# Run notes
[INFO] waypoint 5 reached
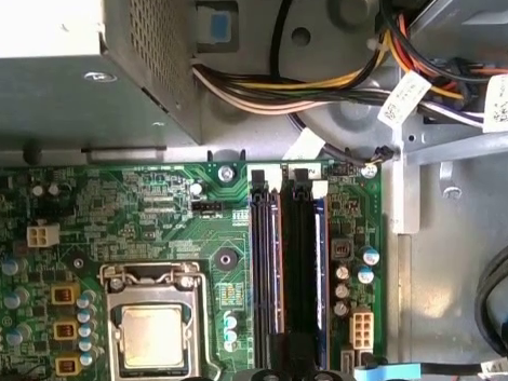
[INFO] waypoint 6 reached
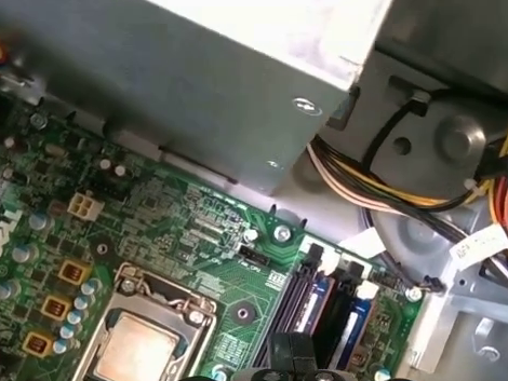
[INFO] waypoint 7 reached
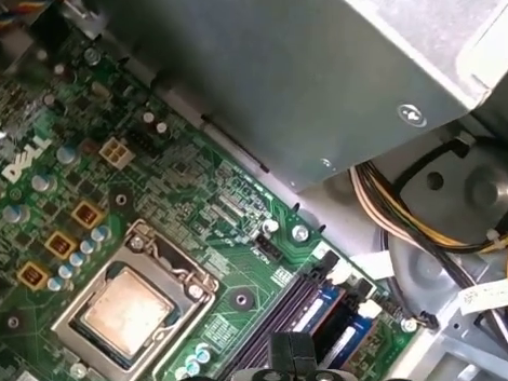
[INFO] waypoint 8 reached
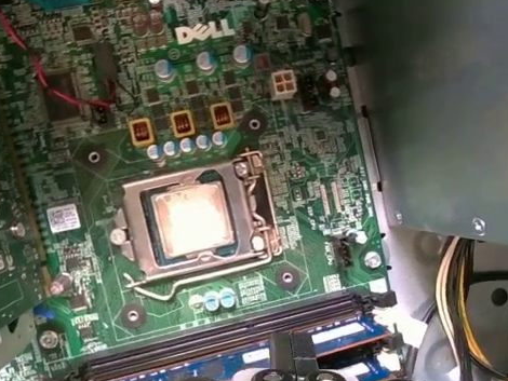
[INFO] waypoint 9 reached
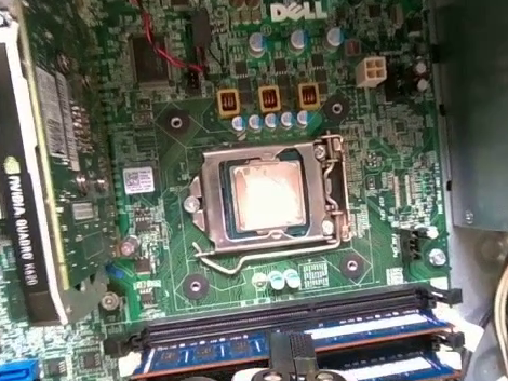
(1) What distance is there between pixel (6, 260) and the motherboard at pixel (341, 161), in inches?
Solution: 6.2 inches.
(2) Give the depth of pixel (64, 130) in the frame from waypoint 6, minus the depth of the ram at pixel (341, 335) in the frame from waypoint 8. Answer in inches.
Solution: 1.2 inches.
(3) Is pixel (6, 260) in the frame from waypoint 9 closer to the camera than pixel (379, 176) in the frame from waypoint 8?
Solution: Yep.
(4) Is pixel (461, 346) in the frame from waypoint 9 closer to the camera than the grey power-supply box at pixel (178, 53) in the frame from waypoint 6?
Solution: Nope.
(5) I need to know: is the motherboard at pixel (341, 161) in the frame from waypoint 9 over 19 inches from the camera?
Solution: Nope.
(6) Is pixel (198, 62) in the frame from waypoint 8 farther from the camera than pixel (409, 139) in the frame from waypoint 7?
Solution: Yep.
